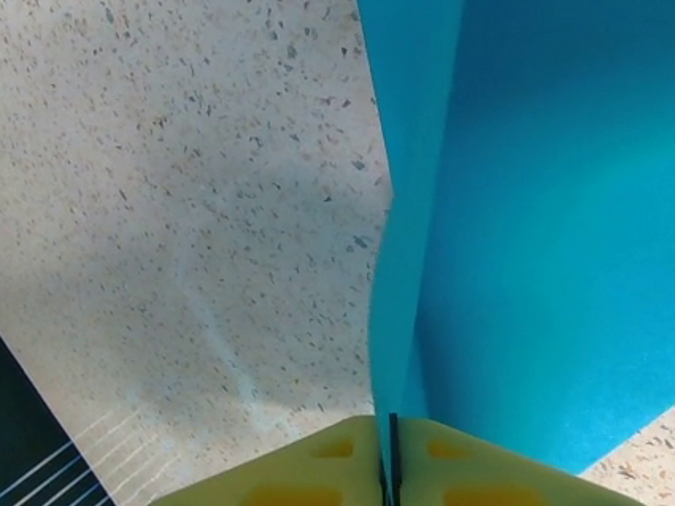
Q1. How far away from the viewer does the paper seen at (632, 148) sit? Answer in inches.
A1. roughly 4.5 inches

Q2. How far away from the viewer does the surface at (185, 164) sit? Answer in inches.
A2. roughly 9.1 inches

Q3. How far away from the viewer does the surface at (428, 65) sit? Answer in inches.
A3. roughly 5.3 inches

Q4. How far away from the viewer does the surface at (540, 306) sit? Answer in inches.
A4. roughly 5.7 inches

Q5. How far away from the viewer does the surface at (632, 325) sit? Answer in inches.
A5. roughly 5.2 inches

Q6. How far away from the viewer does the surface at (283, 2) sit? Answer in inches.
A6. roughly 6.2 inches

